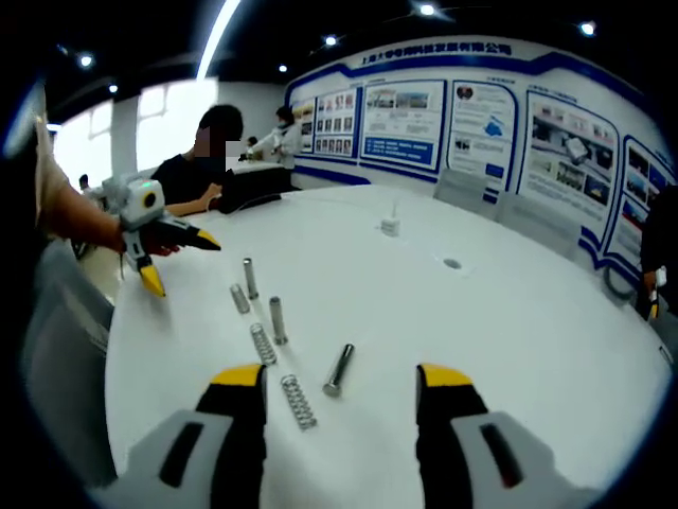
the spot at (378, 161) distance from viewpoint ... 8 feet
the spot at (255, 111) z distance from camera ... 12 feet
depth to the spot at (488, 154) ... 5 feet
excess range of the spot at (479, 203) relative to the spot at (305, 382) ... 4 feet
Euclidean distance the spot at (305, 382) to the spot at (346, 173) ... 10 feet
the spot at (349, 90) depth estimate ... 8 feet
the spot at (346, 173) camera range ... 10 feet
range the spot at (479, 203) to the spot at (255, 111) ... 14 feet
